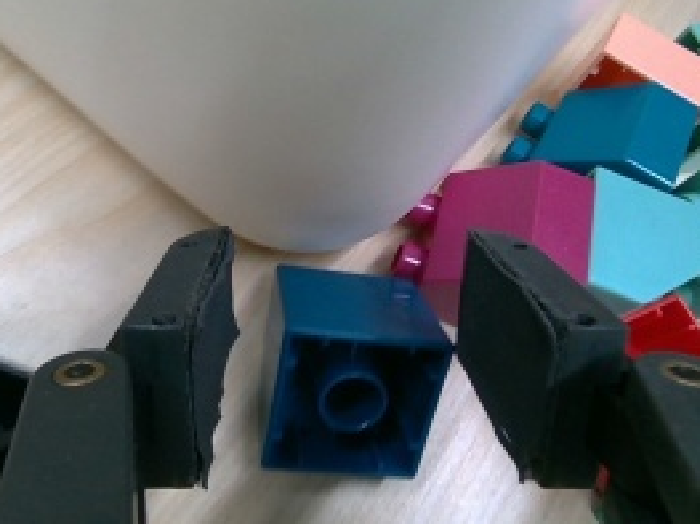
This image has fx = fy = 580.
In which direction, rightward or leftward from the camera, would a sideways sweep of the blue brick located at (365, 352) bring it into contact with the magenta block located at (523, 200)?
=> Rightward.
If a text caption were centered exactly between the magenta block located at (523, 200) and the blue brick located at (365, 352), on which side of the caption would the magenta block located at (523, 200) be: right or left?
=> Right.
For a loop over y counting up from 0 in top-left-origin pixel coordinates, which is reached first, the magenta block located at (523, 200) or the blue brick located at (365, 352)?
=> The magenta block.
